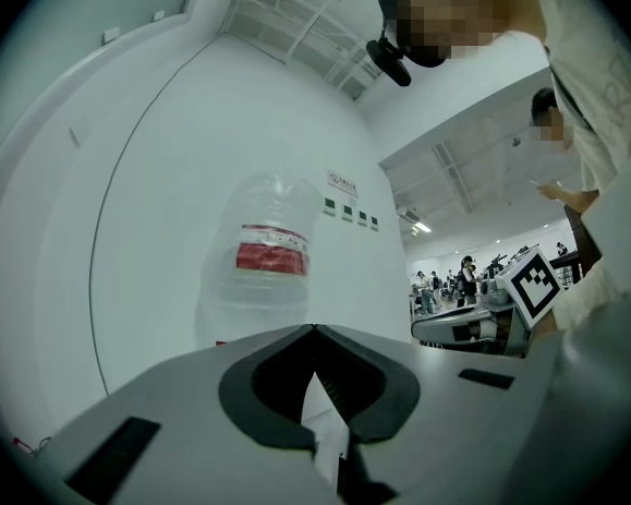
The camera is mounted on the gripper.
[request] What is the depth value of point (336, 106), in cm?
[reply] 130 cm
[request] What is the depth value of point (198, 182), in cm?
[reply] 49 cm
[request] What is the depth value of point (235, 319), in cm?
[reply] 32 cm
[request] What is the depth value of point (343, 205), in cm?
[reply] 95 cm
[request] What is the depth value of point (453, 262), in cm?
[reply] 490 cm
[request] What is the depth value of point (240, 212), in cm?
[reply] 37 cm
